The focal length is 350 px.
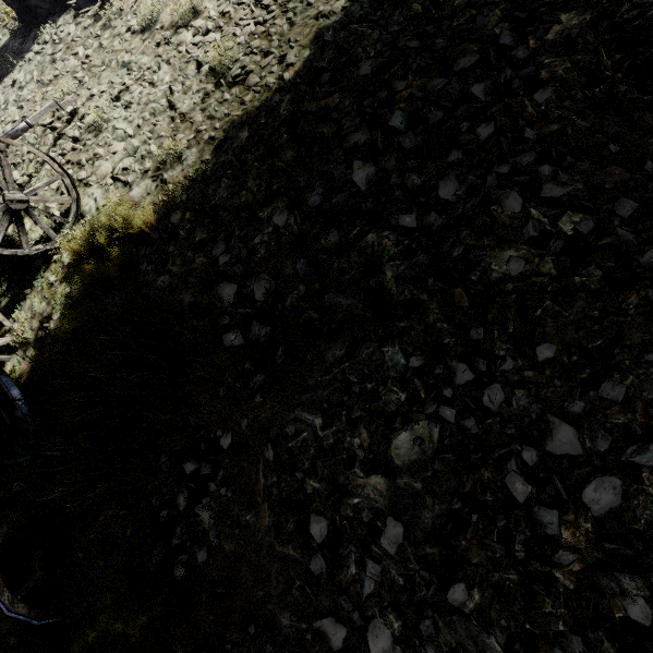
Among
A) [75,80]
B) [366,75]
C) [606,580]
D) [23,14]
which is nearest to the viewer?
[606,580]

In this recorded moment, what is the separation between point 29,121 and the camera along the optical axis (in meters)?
4.52

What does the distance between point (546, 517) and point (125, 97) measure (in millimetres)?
6234

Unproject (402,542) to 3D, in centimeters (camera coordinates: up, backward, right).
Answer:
(-132, -214, 47)

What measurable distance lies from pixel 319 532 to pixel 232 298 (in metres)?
1.94

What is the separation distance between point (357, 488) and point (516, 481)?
96 cm

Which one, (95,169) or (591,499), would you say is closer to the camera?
(591,499)

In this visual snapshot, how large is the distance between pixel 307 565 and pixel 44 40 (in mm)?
8644

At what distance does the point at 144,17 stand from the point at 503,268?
6076mm

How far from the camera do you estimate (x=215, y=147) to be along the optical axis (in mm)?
3738

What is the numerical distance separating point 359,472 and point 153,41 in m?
6.04

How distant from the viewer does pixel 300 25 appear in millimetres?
3791

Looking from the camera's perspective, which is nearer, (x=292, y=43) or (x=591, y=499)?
(x=591, y=499)

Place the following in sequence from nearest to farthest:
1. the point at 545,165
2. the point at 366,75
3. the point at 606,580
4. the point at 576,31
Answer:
the point at 606,580
the point at 545,165
the point at 576,31
the point at 366,75

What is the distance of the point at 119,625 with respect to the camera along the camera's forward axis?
2.52 meters

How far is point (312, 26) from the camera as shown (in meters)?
3.72

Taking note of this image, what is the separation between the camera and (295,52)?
145 inches

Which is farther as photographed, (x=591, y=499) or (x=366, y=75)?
(x=366, y=75)

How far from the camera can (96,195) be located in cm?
427

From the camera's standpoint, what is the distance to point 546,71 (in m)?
2.61

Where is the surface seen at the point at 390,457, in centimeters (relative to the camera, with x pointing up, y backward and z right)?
(-86, -229, 42)

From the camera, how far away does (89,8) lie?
18.6 feet

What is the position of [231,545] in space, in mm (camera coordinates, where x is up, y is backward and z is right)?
(-1568, -2528, -677)
